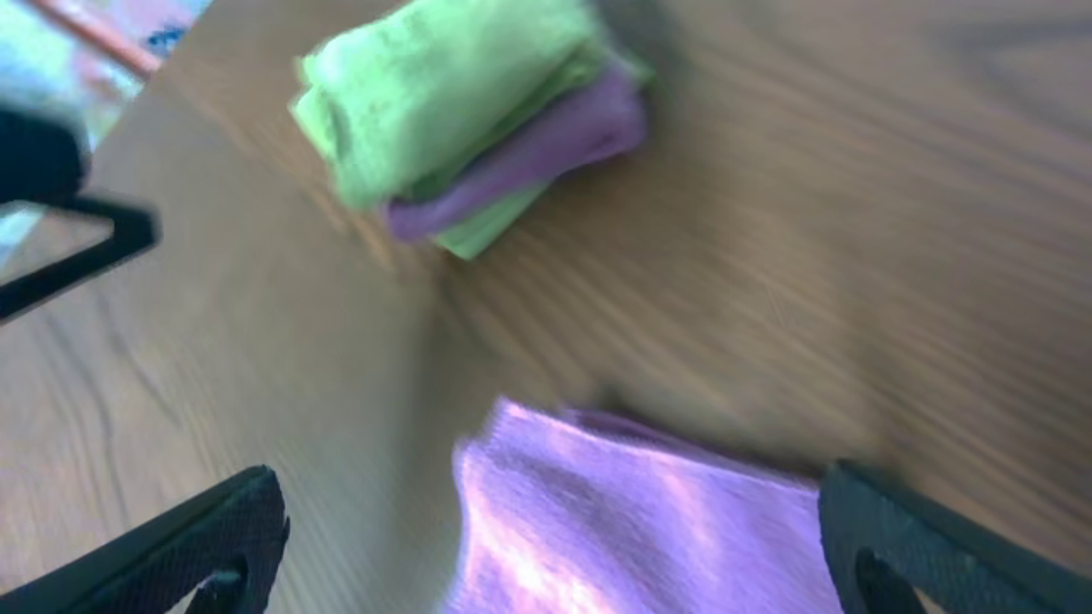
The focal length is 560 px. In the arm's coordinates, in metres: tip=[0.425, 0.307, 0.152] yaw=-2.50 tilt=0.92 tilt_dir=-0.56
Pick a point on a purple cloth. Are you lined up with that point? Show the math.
Purple cloth: pixel (620, 522)
Going straight down, the gripper lands at: (682, 528)
Gap right in the image ≈ -0.022 m
Gap up in the image ≈ 0.001 m
Image right, in the arm's axes = (cos(yaw), sin(yaw)) = (cos(-2.50), sin(-2.50)) = (-0.801, -0.598)
Image up, in the arm's axes = (-sin(yaw), cos(yaw)) = (0.598, -0.801)
Move = gap right × image right + gap up × image up = -0.022 × (-0.801, -0.598) + 0.001 × (0.598, -0.801) = (0.018, 0.012) m
Goal = tip + move = (0.425, 0.307) + (0.018, 0.012) = (0.443, 0.319) m
Distance to move = √(0.018² + 0.012²) = 0.022 m
Lined up (within 0.02 m)? 0.022 ≥ 0.02, so no
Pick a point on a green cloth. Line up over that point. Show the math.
Green cloth: pixel (430, 79)
Going straight down, the gripper lands at: (682, 528)
Gap right in the image ≈ -0.104 m
Gap up in the image ≈ 0.216 m
Image right, in the arm's axes = (cos(yaw), sin(yaw)) = (cos(-2.50), sin(-2.50)) = (-0.801, -0.598)
Image up, in the arm's axes = (-sin(yaw), cos(yaw)) = (0.598, -0.801)
Move = gap right × image right + gap up × image up = -0.104 × (-0.801, -0.598) + 0.216 × (0.598, -0.801) = (0.212, -0.111) m
Goal = tip + move = (0.425, 0.307) + (0.212, -0.111) = (0.637, 0.196) m
Distance to move = √(0.212² + (-0.111)²) = 0.239 m
Lined up before the move (within 0.02 m)? 0.239 ≥ 0.02, so no
